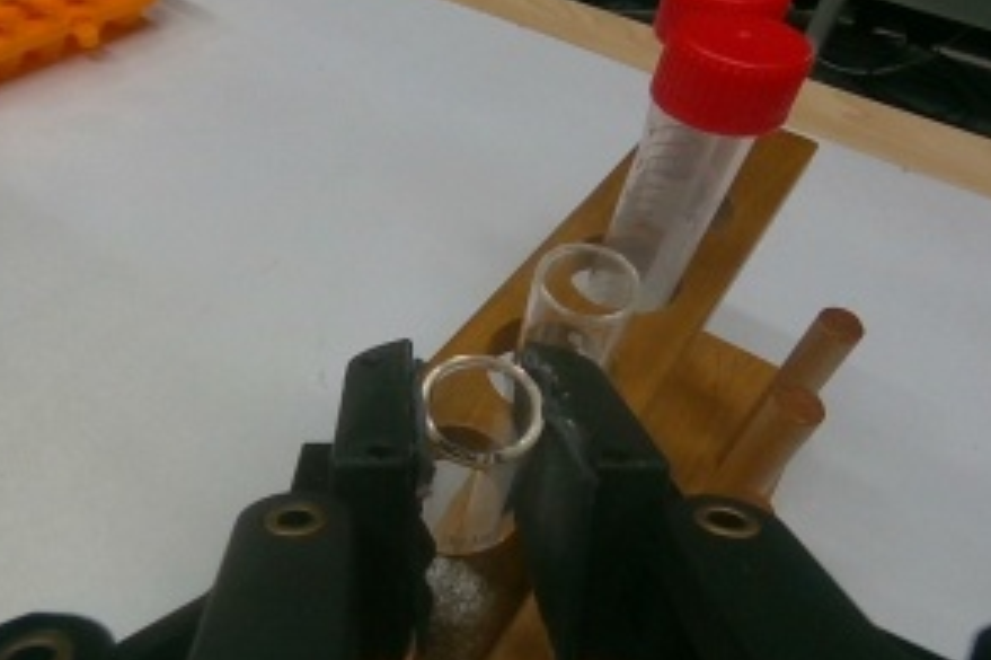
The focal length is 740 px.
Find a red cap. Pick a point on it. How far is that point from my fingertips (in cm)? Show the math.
Where the fingertips would meet: pixel (452, 410), depth ≈ 11.2 cm
Red cap: pixel (735, 59), depth ≈ 10.4 cm
Ahead = object depth - fingertip depth = 10.4 - 11.2 = -0.8 cm
Right of the fingertips ≈ 4.0 cm
Down from the fingertips ≈ -5.0 cm
Distance = sqrt(ahead^2 + right^2 + down^2) = sqrt((-0.8)^2 + 4.0^2 + (-5.0)^2) = 6.5 cm
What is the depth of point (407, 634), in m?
0.08
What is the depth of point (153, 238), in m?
0.27
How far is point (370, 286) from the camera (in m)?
0.26
